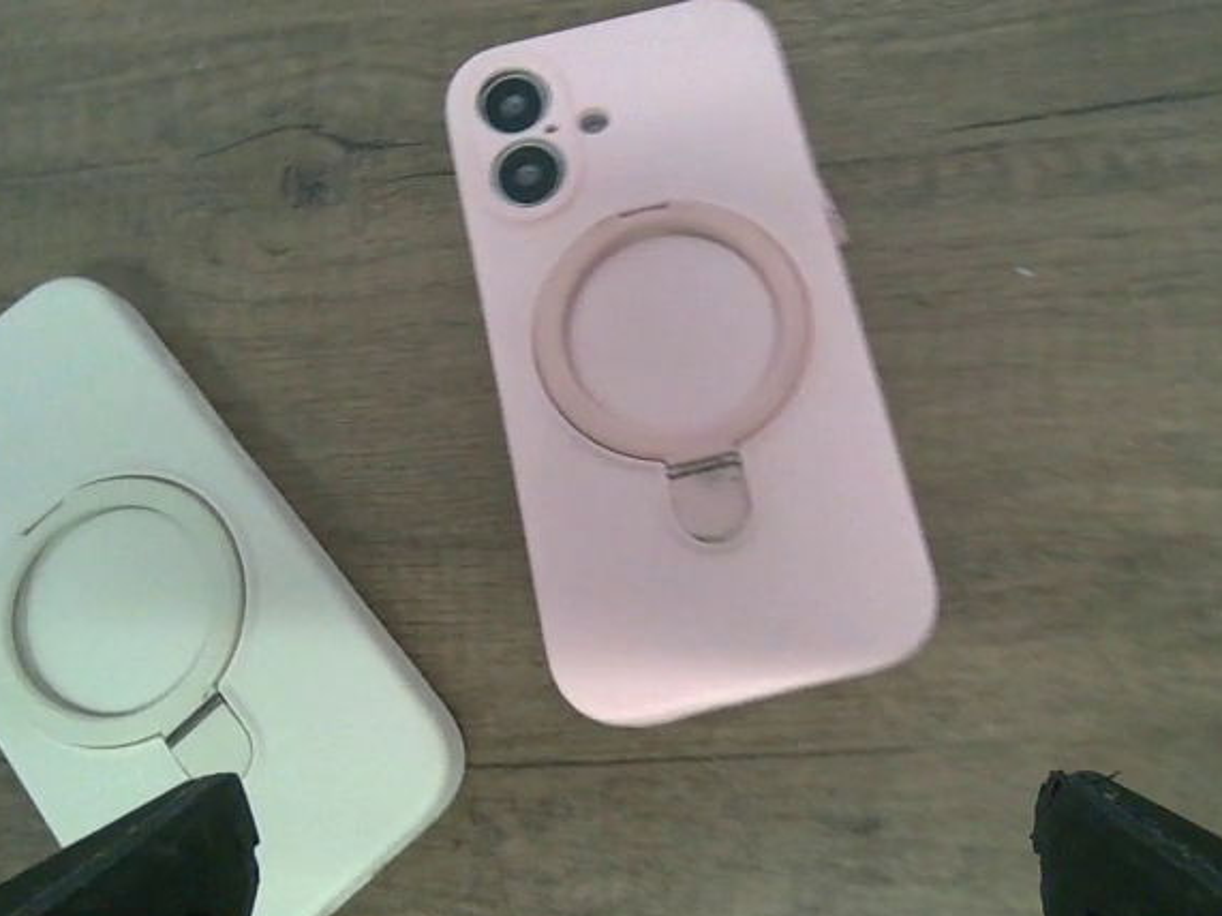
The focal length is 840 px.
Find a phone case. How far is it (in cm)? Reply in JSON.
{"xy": [153, 630], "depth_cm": 17.3}
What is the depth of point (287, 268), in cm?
19.8
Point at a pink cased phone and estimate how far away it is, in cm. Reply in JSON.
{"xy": [728, 551], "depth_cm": 16.2}
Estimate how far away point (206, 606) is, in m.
0.17
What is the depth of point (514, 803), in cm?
17.0
